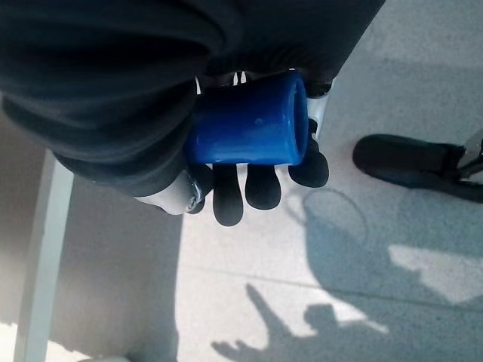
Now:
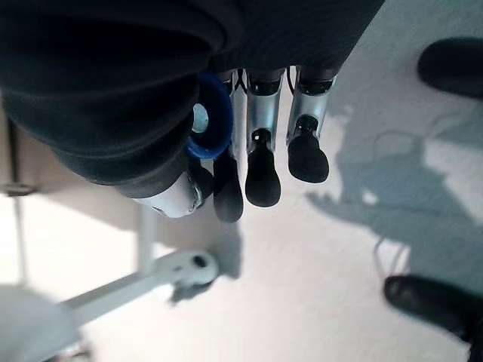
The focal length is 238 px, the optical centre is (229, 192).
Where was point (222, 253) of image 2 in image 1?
[148, 358]
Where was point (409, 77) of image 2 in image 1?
[346, 163]
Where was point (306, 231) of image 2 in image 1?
[256, 321]
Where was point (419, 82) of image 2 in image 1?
[355, 169]
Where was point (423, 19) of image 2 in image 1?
[354, 116]
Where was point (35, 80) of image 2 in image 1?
on the gripper
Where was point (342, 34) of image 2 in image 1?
on the gripper
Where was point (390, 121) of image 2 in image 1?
[333, 202]
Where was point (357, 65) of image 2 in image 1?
hidden
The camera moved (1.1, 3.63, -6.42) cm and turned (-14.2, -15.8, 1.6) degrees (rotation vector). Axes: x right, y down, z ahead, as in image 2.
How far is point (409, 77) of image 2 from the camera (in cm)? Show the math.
Match in image 1: (346, 163)
Lens distortion: small
Corrected for the turn = (346, 163) rotated by (14.2, 15.8, -1.6) degrees = (455, 80)
Disparity in x = 455 - 409 = 46 px
Pixels from centre = 455 - 229 = 226 px
Depth = (focal length * move right - pixels from centre * move ahead) / disparity = (238 * 1.1 - 226 * (-6.42)) / 46 = (261.8 - (-1450.92)) / 46 = 1712.72 / 46 = 37.2 cm
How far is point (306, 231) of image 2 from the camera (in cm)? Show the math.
Match in image 1: (256, 321)
Lens distortion: small
Corrected for the turn = (256, 321) rotated by (14.2, 15.8, -1.6) degrees = (323, 257)
Disparity in y = 257 - 231 = 26 px
Pixels from centre = 257 - 192 = 65 px
Depth = (focal length * move down - pixels from centre * move ahead) / disparity = (238 * 3.63 - 65 * (-6.42)) / 26 = (863.94 - (-417.3)) / 26 = 1281.24 / 26 = 49.3 cm
